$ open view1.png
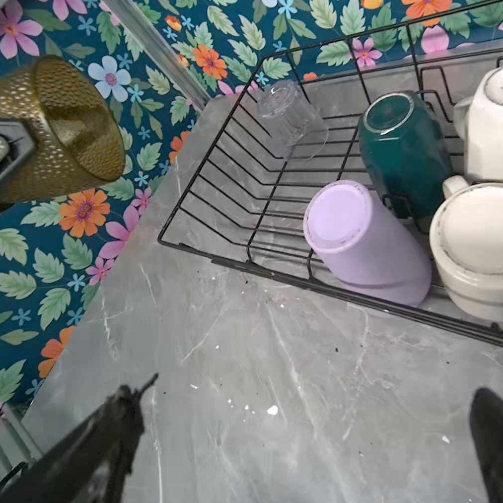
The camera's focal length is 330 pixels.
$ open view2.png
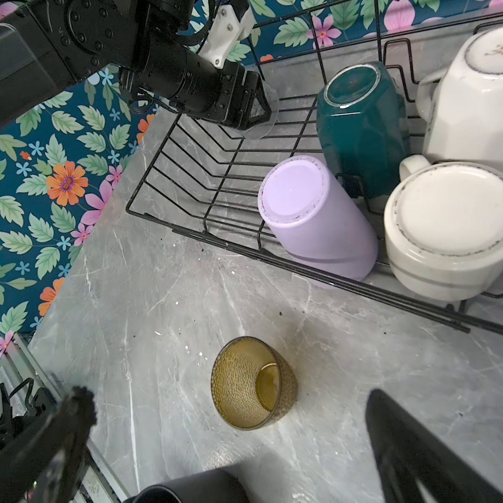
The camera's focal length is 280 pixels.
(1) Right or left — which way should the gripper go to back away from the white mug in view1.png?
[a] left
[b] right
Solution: [a] left
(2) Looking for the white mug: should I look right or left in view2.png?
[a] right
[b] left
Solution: [a] right
